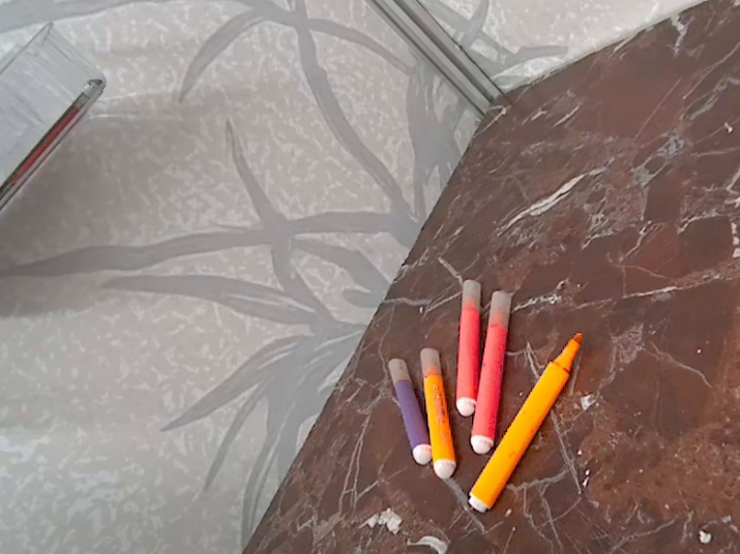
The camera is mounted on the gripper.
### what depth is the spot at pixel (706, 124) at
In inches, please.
18.3 inches.

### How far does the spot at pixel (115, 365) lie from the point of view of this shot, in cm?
71.8 centimeters.

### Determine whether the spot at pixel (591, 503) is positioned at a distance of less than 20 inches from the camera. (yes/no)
Yes.

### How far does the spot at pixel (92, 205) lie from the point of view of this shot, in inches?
28.3 inches.

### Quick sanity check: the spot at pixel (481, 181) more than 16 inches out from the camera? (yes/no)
Yes.

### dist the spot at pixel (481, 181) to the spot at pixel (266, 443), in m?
0.349 meters.

